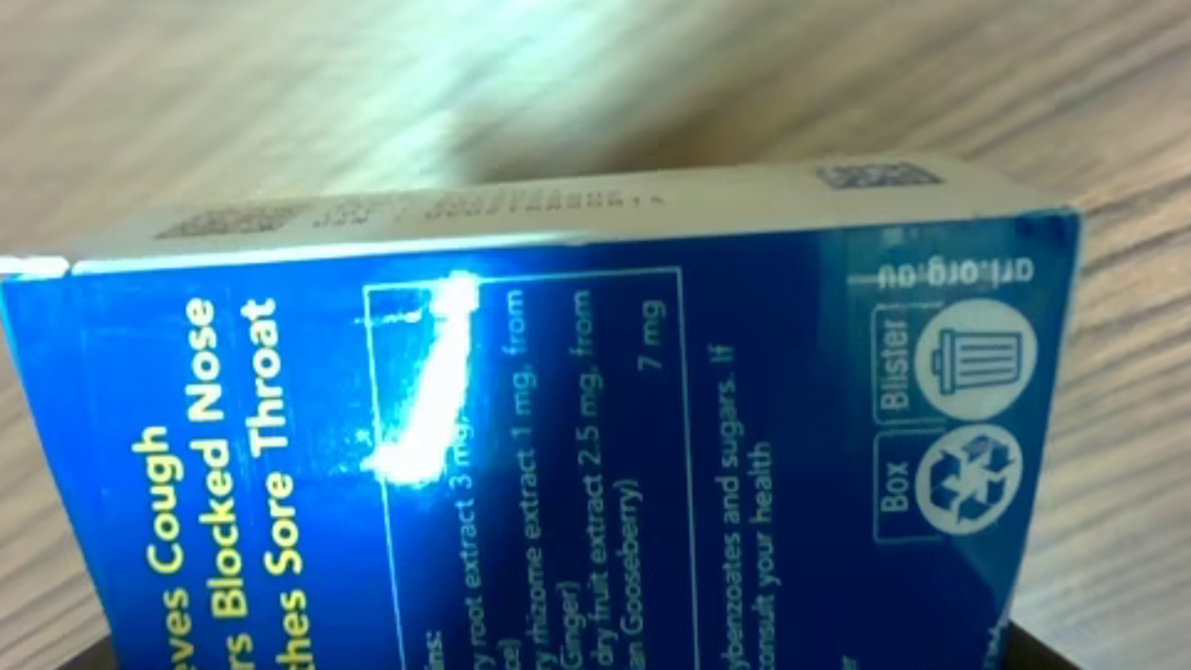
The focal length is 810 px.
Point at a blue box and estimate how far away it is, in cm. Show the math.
Position in the image: (547, 462)
Edges: (50, 460), (1040, 460)
Apparent size = 1040 - 50 = 990 px
Real size ≈ 7.6 cm
Distance = focal length * real size / apparent size = 810 * 7.6 / 990 = 6.2 cm
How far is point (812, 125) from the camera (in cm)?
15.1
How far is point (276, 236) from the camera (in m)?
0.061
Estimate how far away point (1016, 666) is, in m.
0.066
